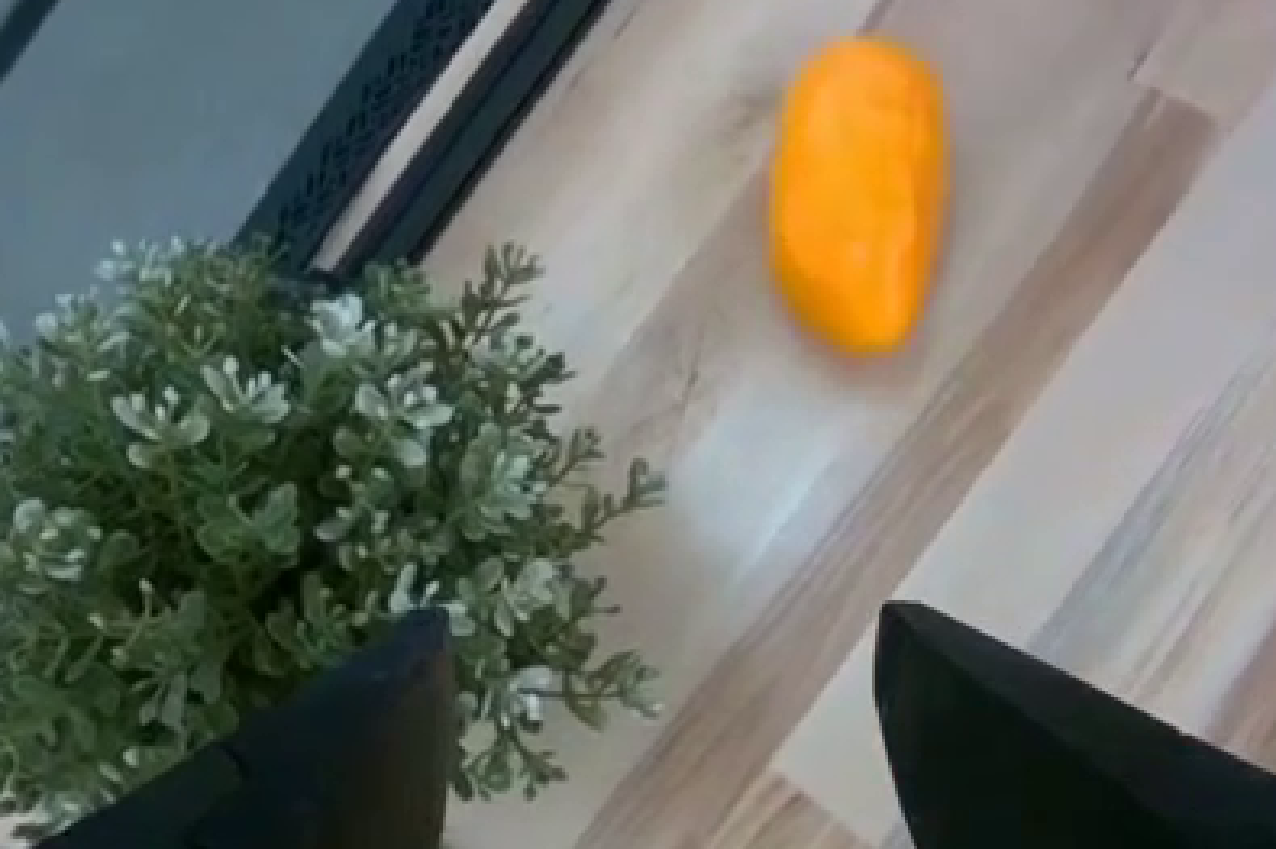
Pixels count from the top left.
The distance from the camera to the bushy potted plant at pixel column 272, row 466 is 22 centimeters.
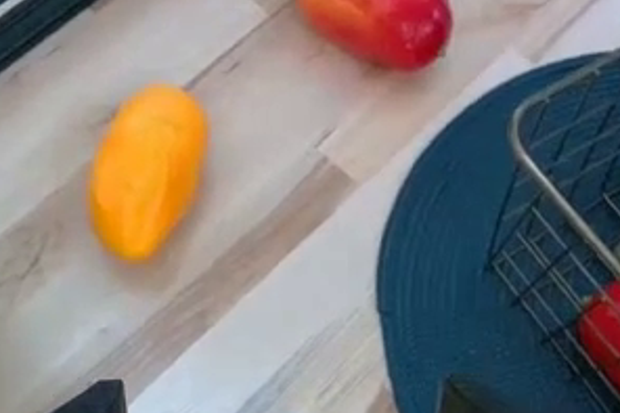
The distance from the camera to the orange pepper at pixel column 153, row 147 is 38 centimeters.
